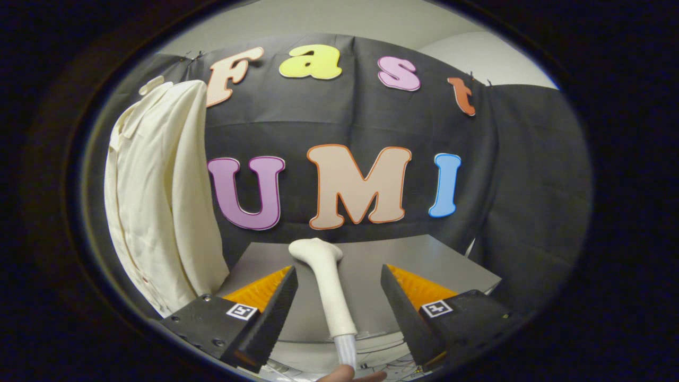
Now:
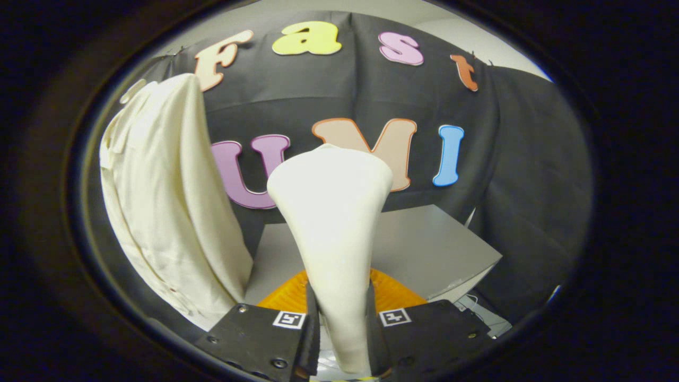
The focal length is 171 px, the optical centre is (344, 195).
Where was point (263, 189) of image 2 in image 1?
[255, 209]
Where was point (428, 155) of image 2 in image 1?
[424, 185]
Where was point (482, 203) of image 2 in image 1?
[482, 233]
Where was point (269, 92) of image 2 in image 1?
[271, 114]
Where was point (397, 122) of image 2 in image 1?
[391, 150]
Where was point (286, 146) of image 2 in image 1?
[281, 168]
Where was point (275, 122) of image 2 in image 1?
[273, 144]
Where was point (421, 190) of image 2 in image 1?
[417, 222]
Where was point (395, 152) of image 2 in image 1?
[389, 181]
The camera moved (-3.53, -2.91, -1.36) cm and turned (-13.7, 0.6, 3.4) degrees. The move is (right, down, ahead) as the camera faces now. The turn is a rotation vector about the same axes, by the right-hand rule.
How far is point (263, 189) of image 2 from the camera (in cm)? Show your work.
Same point in image 1: (255, 209)
Lens distortion: too large to triangulate
Estimated depth ≈ 55.2 cm
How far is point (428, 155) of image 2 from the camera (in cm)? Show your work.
Same point in image 1: (424, 185)
Lens distortion: too large to triangulate
Estimated depth ≈ 58.9 cm
